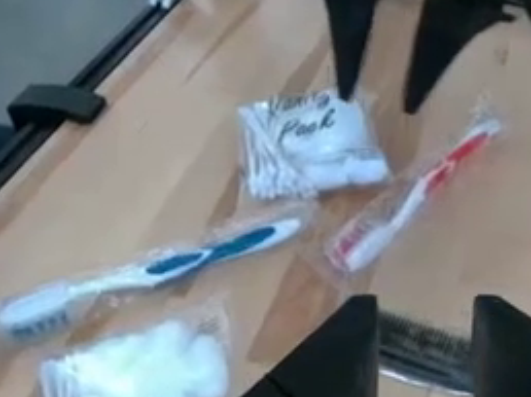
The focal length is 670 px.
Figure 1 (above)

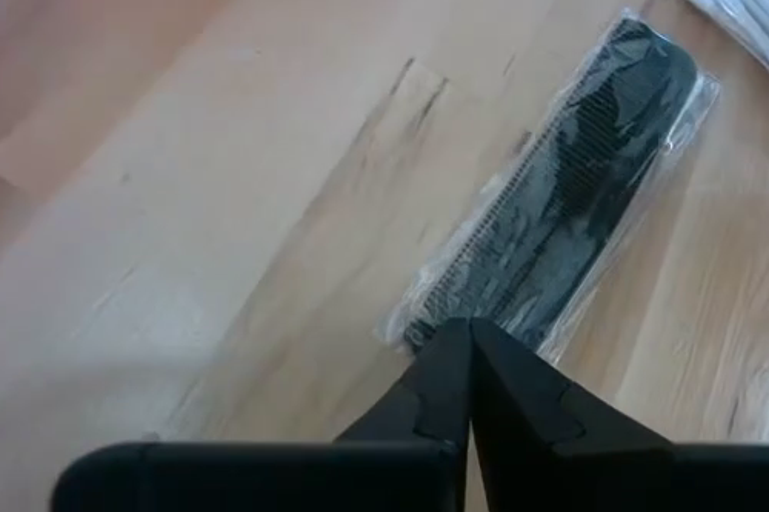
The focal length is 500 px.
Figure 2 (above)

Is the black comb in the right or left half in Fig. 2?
right
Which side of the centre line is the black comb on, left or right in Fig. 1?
right
